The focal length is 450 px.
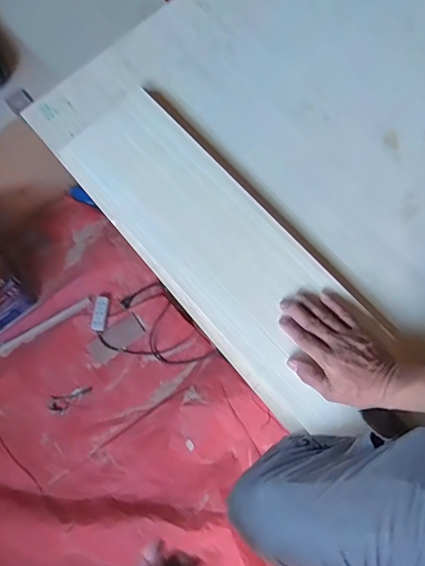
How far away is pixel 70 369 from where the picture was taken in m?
1.47

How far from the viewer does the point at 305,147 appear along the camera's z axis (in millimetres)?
725

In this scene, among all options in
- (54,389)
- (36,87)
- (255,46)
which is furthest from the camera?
(54,389)

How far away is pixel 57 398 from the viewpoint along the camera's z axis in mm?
1445

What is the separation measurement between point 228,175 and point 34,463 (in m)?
1.16

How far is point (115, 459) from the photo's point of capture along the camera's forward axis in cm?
138.5

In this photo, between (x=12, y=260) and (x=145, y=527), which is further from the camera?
(x=12, y=260)

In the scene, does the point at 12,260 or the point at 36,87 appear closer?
the point at 36,87

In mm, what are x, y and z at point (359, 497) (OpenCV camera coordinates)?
(168, 246, 516)

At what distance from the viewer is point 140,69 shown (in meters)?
0.80

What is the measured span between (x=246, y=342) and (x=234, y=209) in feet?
0.69

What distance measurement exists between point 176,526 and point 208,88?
116.4cm

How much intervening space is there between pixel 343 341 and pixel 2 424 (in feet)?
4.08

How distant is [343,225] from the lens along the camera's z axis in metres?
0.69

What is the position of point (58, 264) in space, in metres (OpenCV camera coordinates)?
(-0.531, -0.063, 1.551)

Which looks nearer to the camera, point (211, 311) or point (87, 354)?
point (211, 311)

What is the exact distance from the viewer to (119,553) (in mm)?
1313

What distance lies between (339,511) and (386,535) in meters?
0.05

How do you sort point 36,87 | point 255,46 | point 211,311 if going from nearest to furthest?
point 211,311
point 255,46
point 36,87

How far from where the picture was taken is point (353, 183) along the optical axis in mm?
701

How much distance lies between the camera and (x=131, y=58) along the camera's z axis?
80.9 cm

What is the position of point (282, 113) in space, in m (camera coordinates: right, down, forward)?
(0.118, -0.283, 0.752)

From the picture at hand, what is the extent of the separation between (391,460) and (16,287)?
1.19 meters
